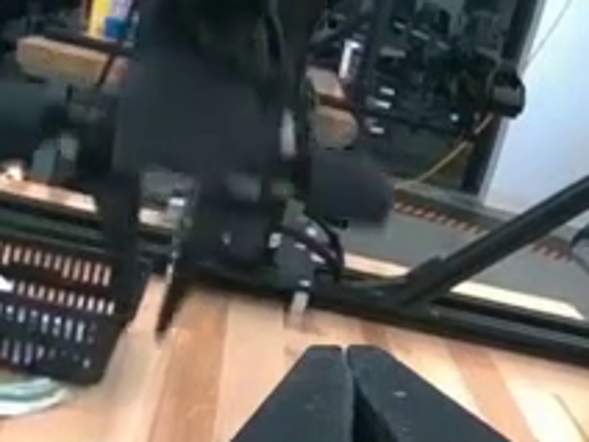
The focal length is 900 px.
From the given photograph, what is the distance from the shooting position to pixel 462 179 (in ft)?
12.11

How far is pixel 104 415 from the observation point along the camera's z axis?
19.43 inches

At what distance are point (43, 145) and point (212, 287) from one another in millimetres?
375

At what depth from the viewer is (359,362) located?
0.327 feet

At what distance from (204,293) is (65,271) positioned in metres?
0.14

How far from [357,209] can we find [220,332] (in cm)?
28.4

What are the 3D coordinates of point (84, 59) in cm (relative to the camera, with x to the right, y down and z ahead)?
(-42.6, -32.6, 181.7)

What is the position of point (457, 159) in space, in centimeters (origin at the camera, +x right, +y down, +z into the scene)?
(65.5, -24.7, 368.2)

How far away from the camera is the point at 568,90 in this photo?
361.4 cm

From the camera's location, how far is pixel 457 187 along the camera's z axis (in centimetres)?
368.9

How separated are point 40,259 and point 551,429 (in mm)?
372

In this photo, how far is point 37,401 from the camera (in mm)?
486

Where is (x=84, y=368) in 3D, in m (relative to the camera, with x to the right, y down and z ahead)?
(-0.122, 0.085, 0.515)

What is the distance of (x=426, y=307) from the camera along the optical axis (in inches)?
29.77

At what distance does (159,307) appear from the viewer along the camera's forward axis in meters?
0.67

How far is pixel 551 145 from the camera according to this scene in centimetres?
365.3
